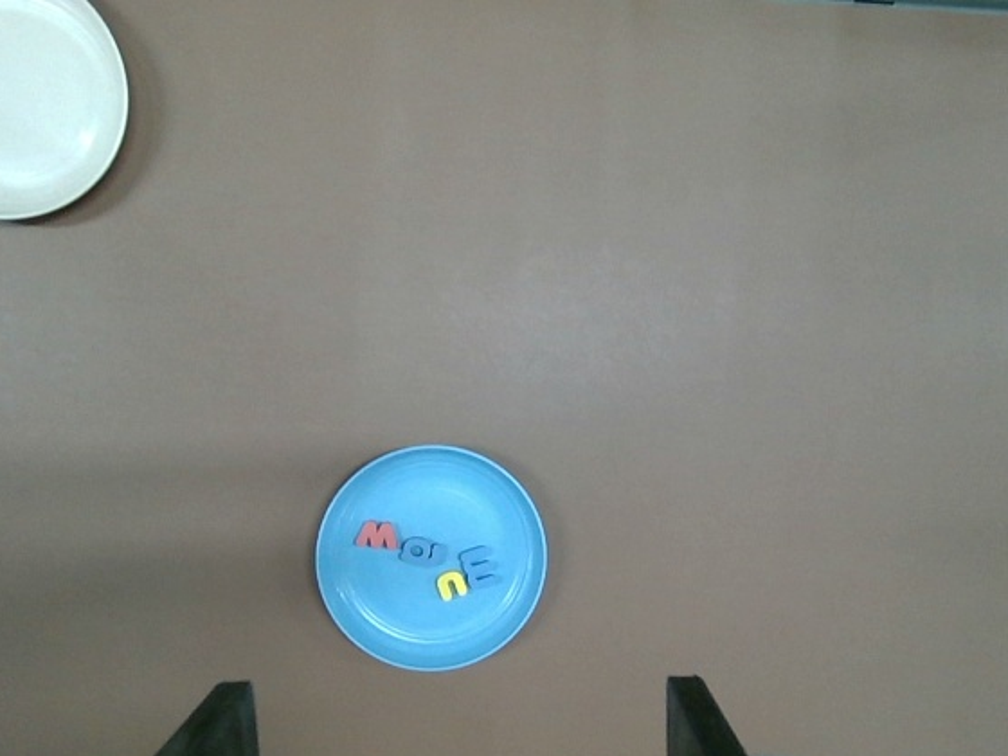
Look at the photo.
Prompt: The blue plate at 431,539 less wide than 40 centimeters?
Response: Yes

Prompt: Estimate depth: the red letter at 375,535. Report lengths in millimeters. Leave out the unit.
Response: 603

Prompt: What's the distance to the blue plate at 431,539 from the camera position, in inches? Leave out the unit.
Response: 24.1

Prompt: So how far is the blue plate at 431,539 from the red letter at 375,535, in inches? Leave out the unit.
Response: 1.9

